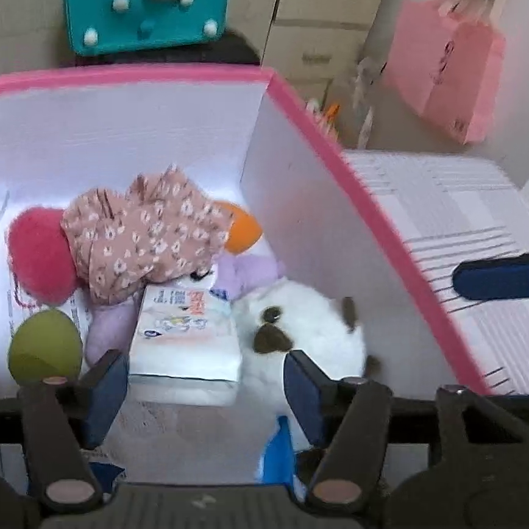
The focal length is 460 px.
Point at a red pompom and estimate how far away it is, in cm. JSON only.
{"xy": [41, 261], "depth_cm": 25.3}
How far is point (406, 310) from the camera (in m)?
0.198
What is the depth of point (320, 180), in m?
0.255
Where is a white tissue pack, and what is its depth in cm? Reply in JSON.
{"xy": [183, 360], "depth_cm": 15.8}
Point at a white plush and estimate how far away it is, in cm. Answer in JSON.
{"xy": [312, 321], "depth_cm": 20.6}
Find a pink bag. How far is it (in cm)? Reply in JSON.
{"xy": [444, 66], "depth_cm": 87.3}
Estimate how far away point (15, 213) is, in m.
0.310
